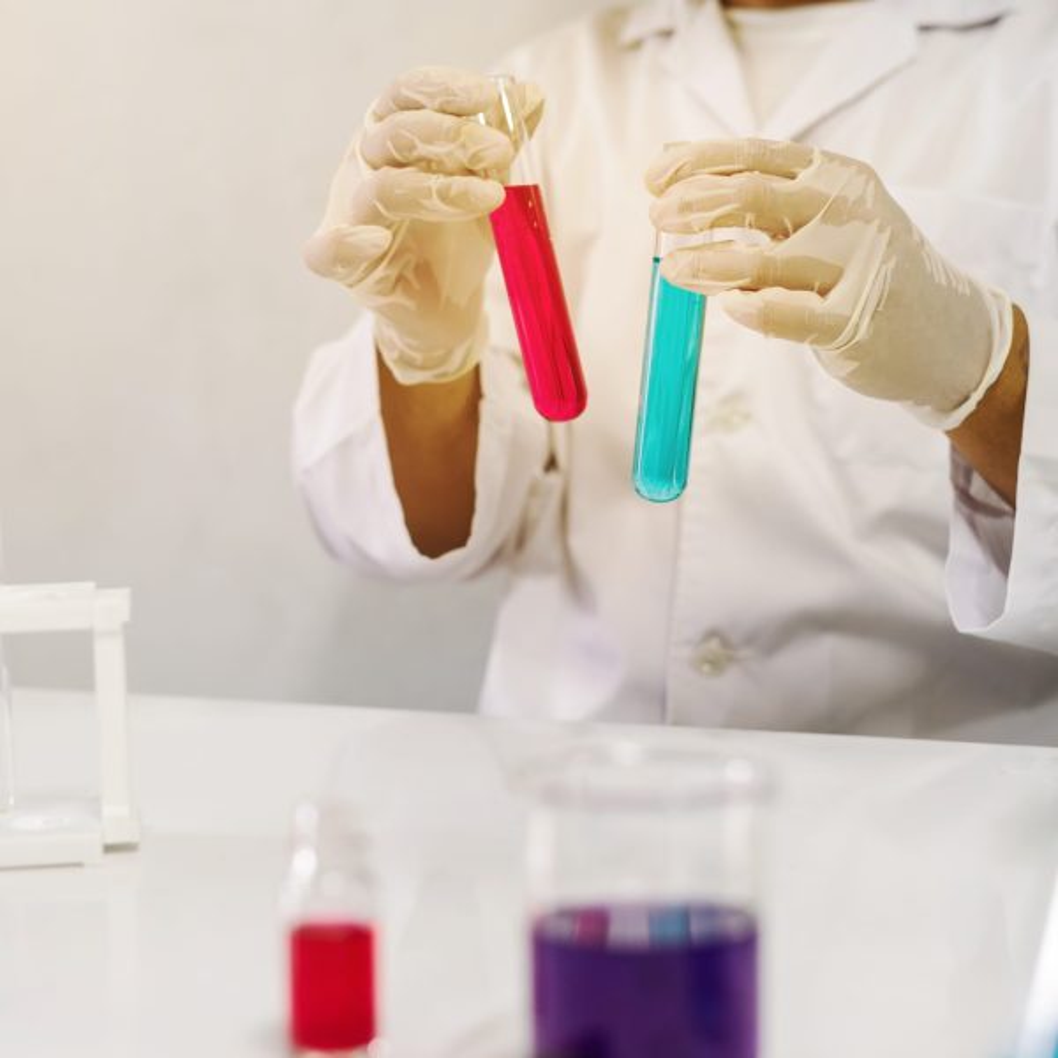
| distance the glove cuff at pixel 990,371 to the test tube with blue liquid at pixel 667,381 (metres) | 0.177 |
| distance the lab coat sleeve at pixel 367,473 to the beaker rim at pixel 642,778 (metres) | 0.651 |
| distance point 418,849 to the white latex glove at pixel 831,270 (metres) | 0.324 |
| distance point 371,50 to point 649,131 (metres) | 0.251 |
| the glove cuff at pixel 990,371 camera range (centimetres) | 112.1 |
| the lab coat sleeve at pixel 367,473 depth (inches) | 51.7 |
